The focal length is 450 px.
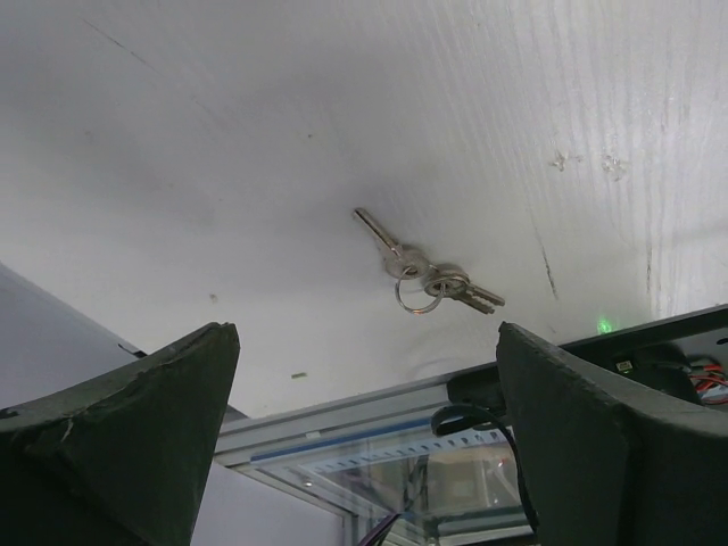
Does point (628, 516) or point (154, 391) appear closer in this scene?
point (628, 516)

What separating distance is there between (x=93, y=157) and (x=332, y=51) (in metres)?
0.09

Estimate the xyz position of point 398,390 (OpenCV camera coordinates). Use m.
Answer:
(0.021, 0.071, 0.280)

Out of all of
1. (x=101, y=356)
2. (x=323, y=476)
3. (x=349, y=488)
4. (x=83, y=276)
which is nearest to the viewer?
(x=83, y=276)

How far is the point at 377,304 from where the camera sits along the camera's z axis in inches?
8.34

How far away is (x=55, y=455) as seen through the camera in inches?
2.53

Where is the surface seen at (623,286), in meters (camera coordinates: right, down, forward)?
(0.120, 0.004, 0.205)

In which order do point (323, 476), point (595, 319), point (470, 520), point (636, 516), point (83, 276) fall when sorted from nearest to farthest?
point (636, 516)
point (83, 276)
point (595, 319)
point (323, 476)
point (470, 520)

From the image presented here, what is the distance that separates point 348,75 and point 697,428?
0.12m

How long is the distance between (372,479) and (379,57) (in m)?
0.38

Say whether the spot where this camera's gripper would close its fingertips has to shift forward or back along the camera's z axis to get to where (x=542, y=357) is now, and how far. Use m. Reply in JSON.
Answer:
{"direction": "back", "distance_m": 0.040}

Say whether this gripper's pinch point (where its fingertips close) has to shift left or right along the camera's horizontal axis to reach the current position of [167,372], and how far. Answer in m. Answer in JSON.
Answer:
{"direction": "left", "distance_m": 0.044}

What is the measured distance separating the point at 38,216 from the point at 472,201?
164 mm

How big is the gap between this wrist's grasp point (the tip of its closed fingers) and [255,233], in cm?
6.2

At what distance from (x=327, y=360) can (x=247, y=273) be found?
0.08 metres

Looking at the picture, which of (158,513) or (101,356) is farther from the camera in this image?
(101,356)

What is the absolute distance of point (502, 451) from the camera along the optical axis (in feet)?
1.23

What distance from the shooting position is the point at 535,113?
0.14 meters

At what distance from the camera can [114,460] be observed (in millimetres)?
79

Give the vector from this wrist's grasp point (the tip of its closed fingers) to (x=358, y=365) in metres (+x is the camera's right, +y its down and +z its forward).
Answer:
(-0.003, 0.032, 0.105)

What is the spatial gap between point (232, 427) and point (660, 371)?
0.902 feet

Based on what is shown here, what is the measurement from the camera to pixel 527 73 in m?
0.13

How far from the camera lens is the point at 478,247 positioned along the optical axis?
0.18 metres

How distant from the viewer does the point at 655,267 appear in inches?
7.72

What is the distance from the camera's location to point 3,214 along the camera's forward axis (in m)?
0.17

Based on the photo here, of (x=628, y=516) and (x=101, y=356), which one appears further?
(x=101, y=356)

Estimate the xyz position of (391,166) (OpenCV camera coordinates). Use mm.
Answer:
(9, -38, 154)
